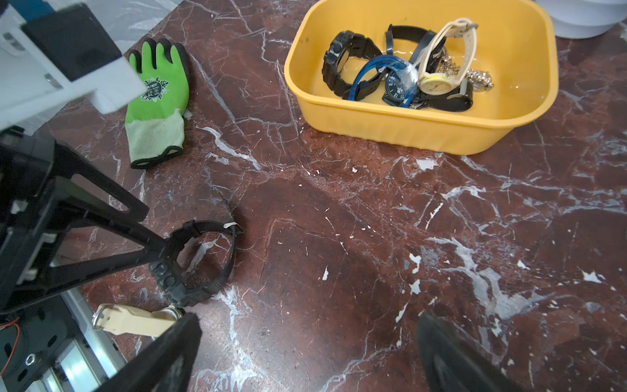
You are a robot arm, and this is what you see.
Counting only the direction the gripper points, the black watch at 202,265 is ahead of the jaw tips by 123 mm.
The axial distance from the jaws to the cream watch at 136,318 is 71 mm.
The yellow storage box at 406,130 is at a depth of 221 mm.
